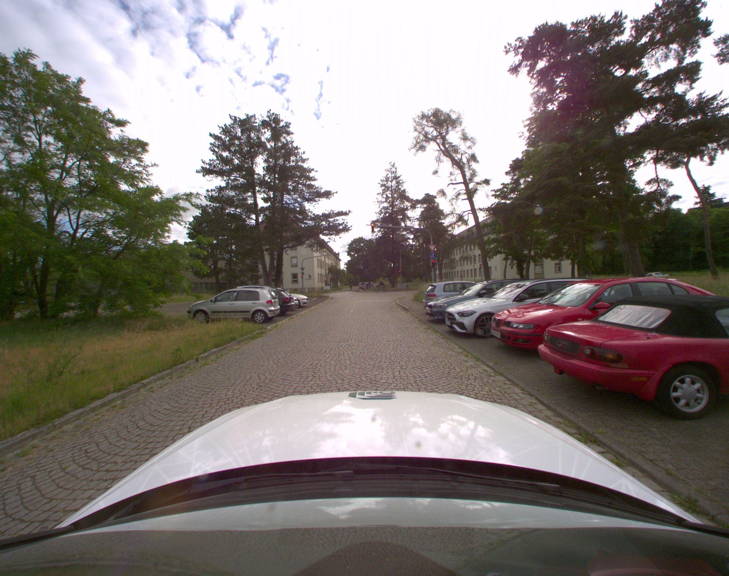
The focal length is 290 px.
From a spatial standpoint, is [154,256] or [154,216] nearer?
[154,216]

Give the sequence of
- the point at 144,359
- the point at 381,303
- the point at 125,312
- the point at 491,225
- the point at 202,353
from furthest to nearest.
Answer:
the point at 491,225 → the point at 381,303 → the point at 125,312 → the point at 202,353 → the point at 144,359

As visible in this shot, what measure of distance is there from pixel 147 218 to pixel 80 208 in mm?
2658

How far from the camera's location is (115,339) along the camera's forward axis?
8783 mm

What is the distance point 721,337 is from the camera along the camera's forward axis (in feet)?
10.2

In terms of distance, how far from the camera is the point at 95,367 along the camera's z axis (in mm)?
5808

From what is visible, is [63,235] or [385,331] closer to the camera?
[385,331]

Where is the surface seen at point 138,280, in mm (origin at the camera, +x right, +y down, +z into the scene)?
(-8606, -297, 11054)

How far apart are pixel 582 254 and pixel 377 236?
37862mm

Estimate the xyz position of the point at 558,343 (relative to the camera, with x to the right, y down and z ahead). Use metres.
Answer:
(2.66, 0.74, 3.90)

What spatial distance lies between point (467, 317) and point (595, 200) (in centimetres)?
884

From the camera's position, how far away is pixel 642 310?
3859 millimetres

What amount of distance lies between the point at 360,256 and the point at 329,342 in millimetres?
60688

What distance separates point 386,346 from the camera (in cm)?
688

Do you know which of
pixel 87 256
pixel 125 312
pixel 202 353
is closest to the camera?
pixel 202 353

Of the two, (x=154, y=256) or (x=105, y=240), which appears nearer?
(x=105, y=240)

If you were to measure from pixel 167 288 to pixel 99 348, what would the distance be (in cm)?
462

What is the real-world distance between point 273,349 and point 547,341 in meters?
5.68

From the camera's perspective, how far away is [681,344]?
121 inches

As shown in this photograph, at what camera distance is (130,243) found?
11294mm

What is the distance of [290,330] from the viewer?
10.3m

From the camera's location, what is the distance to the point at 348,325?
10.6m

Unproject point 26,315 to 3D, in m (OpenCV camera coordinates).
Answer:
(-12.88, 1.04, 11.13)
